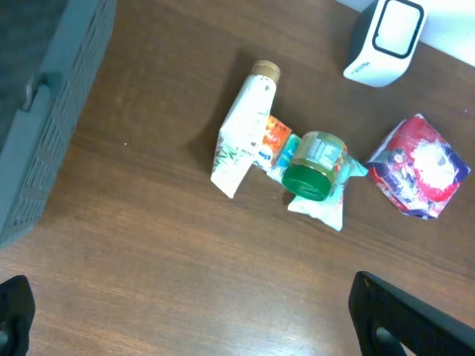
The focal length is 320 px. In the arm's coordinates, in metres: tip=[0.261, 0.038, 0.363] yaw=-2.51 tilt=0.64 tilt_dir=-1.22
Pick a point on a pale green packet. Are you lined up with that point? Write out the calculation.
Pale green packet: at (324, 211)
Where the gripper would land if it went straight down: (138, 241)
Gap right in the image ≈ 0.272 m
Gap up in the image ≈ 0.048 m
Image right, in the arm's axes = (cos(yaw), sin(yaw)) = (cos(-2.51), sin(-2.51)) = (-0.807, -0.590)
Image up, in the arm's axes = (-sin(yaw), cos(yaw)) = (0.590, -0.807)
Move = gap right × image right + gap up × image up = 0.272 × (-0.807, -0.590) + 0.048 × (0.590, -0.807) = (-0.191, -0.199) m
Target = tip + move = (0.261, 0.038) + (-0.191, -0.199) = (0.070, -0.161) m
Length of the move = √((-0.191)² + (-0.199)²) = 0.276 m
Lined up (within 0.02 m)? 0.276 ≥ 0.02, so no
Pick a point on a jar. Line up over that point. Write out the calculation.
Jar: at (310, 177)
Where the gripper would land if it went straight down: (138, 241)
Gap right in the image ≈ 0.222 m
Gap up in the image ≈ 0.090 m
Image right, in the arm's axes = (cos(yaw), sin(yaw)) = (cos(-2.51), sin(-2.51)) = (-0.807, -0.590)
Image up, in the arm's axes = (-sin(yaw), cos(yaw)) = (0.590, -0.807)
Move = gap right × image right + gap up × image up = 0.222 × (-0.807, -0.590) + 0.090 × (0.590, -0.807) = (-0.126, -0.204) m
Target = tip + move = (0.261, 0.038) + (-0.126, -0.204) = (0.135, -0.166) m
Length of the move = √((-0.126)² + (-0.204)²) = 0.240 m
Lined up before the move (within 0.02 m)? 0.240 ≥ 0.02, so no
